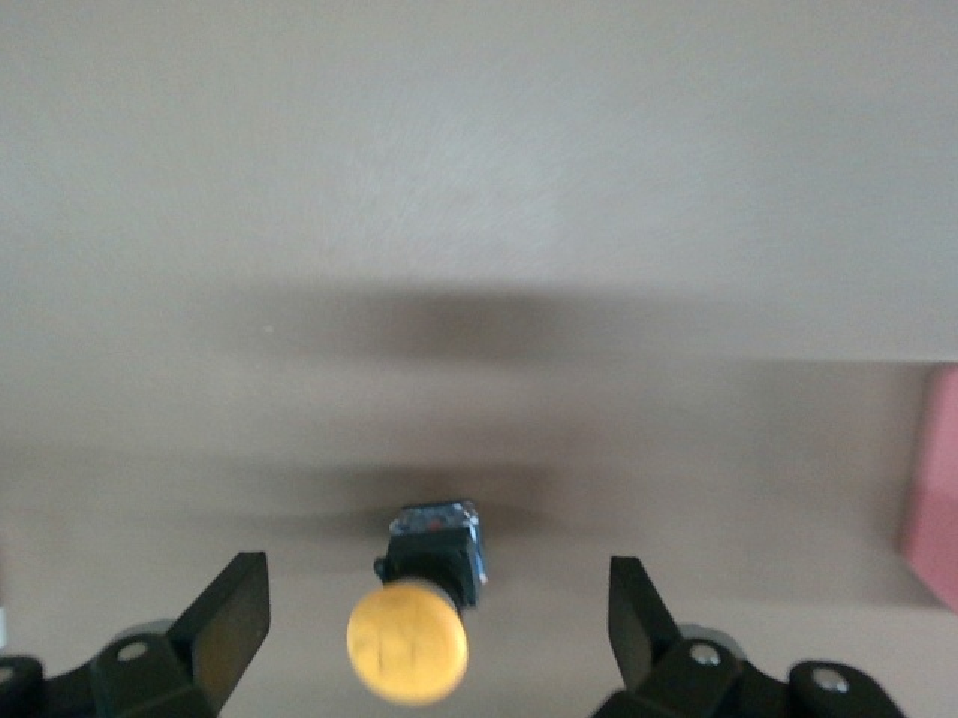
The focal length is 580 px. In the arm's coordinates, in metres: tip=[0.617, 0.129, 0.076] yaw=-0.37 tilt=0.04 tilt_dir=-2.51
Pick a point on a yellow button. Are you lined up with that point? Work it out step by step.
Yellow button: at (413, 628)
Going straight down, the gripper lands at: (459, 471)
Error right in the picture ≈ -0.010 m
Error up in the picture ≈ -0.023 m
Picture right, in the arm's axes = (cos(yaw), sin(yaw)) = (cos(-0.37), sin(-0.37)) = (0.932, -0.362)
Picture up, in the arm's axes = (-sin(yaw), cos(yaw)) = (0.362, 0.932)
Move = error right × picture right + error up × picture up = -0.010 × (0.932, -0.362) + (-0.023) × (0.362, 0.932) = (-0.018, -0.018) m
Target = tip + move = (0.617, 0.129) + (-0.018, -0.018) = (0.599, 0.111) m
Length of the move = √((-0.018)² + (-0.018)²) = 0.025 m
Lined up (within 0.02 m)? 0.025 ≥ 0.02, so no
